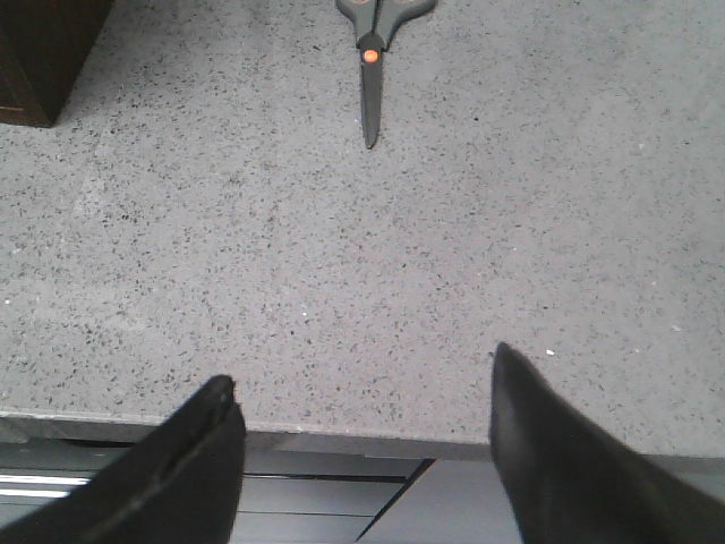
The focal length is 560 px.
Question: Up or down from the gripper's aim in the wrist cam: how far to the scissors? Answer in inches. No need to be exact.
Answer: Jog 4 in up.

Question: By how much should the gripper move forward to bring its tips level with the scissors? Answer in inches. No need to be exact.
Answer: 14 in.

